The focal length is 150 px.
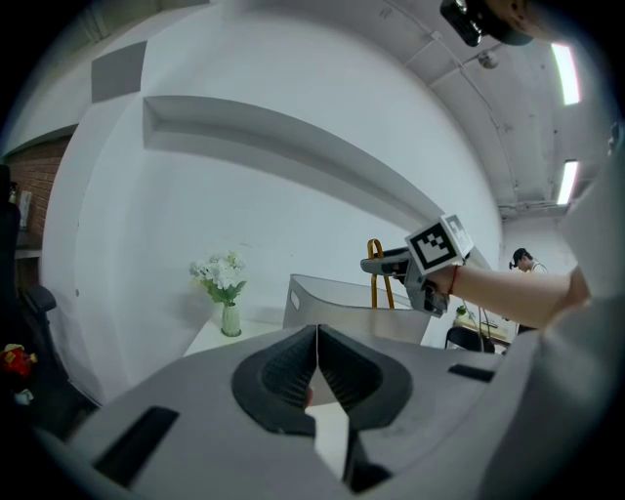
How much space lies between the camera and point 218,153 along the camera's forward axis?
0.45 meters

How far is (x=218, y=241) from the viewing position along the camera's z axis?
18.52 inches

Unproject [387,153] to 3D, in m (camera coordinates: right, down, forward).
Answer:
(0.305, -0.404, 0.516)

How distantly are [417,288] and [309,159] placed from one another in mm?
617

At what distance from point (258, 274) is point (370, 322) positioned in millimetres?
426

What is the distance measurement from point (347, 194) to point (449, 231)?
54.2 centimetres

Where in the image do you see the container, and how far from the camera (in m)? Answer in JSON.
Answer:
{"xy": [326, 296], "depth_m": 0.456}

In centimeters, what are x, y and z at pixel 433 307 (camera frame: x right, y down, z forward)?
(21.4, 10.3, 21.3)

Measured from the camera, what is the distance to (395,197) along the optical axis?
0.75 metres

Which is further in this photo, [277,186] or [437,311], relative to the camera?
[277,186]

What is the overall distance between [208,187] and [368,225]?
70.5 centimetres

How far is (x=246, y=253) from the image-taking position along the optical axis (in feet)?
1.66

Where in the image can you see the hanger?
(374,290)

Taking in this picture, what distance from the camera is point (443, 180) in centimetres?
70.5

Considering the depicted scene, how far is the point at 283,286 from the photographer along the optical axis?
55.7 cm

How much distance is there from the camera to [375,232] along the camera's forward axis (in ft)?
2.32

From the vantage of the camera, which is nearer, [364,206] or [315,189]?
[315,189]

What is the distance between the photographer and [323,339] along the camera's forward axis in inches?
3.81
